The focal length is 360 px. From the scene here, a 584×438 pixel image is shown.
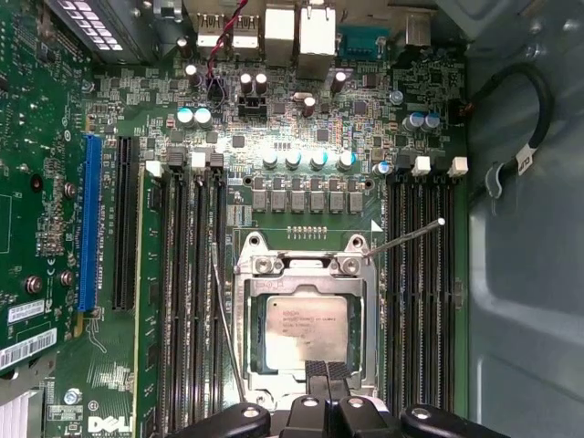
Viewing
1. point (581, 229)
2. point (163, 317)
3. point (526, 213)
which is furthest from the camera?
point (163, 317)

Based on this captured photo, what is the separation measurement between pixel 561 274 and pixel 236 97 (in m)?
0.173

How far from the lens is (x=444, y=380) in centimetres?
19.4

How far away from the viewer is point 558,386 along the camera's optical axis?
13.9 centimetres

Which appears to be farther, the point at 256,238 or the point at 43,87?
the point at 256,238

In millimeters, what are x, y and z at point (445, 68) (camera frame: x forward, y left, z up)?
(205, -89, 89)

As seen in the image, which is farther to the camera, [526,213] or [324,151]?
[324,151]

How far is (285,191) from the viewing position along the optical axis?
191mm

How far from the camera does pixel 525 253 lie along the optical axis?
16.4cm

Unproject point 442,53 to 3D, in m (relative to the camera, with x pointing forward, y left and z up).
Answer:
(0.203, -0.086, 0.097)

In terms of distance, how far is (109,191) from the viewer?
0.631 ft

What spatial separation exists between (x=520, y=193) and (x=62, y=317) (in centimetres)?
22.0

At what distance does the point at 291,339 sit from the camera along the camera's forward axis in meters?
0.185

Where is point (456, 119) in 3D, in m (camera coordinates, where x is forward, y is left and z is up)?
(0.203, -0.094, 0.059)

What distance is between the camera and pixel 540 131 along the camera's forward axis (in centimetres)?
14.9

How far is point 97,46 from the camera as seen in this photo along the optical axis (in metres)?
0.179

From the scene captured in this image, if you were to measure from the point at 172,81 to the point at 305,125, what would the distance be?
76mm

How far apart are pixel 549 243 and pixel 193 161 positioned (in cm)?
16.2

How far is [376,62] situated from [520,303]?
145mm

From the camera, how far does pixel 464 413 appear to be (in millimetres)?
195

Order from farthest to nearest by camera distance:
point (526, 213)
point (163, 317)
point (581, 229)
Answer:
point (163, 317) > point (526, 213) > point (581, 229)

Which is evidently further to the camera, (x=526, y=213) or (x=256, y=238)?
(x=256, y=238)

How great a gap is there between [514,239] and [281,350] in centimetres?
12.6
